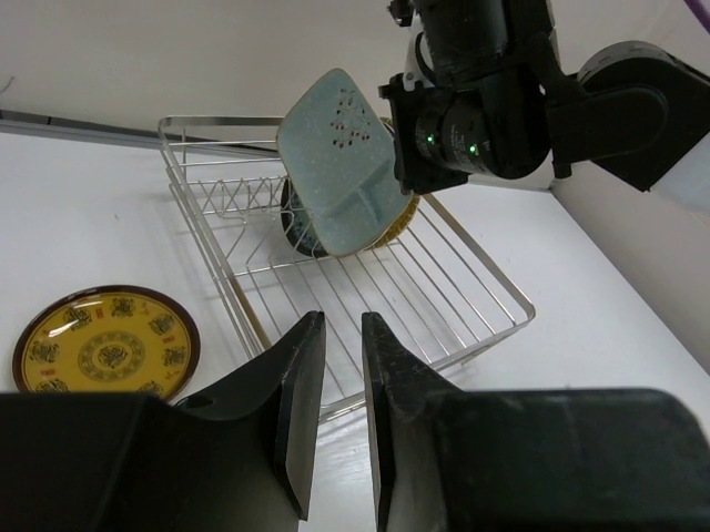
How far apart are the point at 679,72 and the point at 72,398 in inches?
10.99

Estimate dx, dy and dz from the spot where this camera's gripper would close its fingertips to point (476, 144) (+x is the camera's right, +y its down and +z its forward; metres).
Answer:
(0.079, -0.095, 0.117)

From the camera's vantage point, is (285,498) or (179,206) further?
(179,206)

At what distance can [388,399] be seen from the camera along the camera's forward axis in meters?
0.075

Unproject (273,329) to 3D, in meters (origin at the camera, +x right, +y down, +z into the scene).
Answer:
(-0.096, 0.065, 0.492)

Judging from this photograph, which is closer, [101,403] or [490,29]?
[101,403]

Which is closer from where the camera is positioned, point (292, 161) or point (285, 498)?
point (285, 498)

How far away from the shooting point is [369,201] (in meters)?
0.465

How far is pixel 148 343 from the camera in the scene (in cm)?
42.7

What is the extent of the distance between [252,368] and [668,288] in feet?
3.080

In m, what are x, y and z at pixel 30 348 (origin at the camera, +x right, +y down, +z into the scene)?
(-0.288, 0.067, 0.377)

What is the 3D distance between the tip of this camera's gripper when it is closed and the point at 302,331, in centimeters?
3.1

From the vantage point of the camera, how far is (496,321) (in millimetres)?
627

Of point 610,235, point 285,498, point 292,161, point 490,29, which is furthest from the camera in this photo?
point 610,235

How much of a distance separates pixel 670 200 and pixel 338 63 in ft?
1.790

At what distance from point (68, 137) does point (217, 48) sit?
0.788 feet

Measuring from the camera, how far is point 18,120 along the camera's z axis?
1.889 ft

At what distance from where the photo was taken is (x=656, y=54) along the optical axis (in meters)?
0.225

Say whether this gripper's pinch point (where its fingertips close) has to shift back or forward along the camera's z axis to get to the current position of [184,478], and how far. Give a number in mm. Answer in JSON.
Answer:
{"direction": "back", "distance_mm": 107}

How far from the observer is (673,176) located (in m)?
0.237

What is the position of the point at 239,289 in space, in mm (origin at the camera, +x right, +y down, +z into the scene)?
(-109, 16, 396)

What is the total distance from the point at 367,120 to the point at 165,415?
467mm

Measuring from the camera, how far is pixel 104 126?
2.055 ft

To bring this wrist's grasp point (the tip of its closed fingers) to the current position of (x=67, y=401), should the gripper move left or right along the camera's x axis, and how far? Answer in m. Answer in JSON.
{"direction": "left", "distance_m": 0.017}

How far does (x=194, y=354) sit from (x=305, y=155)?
25.1 cm

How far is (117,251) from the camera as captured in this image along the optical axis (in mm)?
491

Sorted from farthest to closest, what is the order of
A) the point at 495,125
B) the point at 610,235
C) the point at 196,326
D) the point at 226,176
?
the point at 610,235 > the point at 226,176 > the point at 196,326 > the point at 495,125
